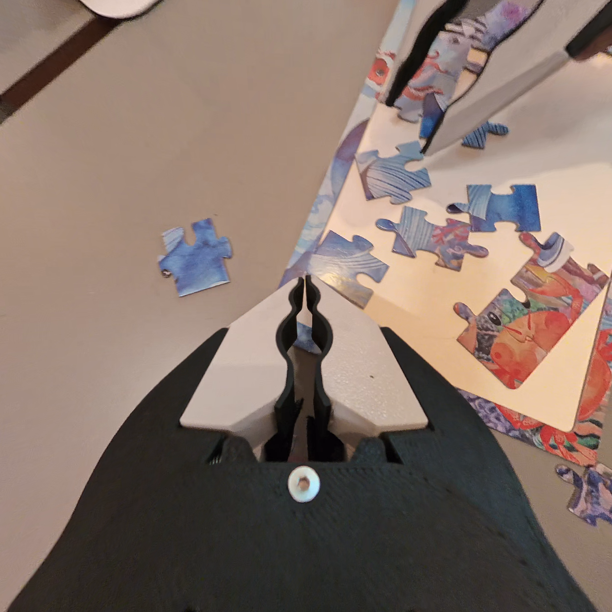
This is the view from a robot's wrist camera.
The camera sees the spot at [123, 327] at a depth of 16 cm.
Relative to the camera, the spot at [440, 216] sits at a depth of 18 cm.
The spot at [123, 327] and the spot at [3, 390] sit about 8 cm from each other.
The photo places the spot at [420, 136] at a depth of 18 cm.
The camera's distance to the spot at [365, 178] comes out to 18 cm.
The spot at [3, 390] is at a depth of 16 cm.
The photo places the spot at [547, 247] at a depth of 17 cm.
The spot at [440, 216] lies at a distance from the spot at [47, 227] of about 27 cm.
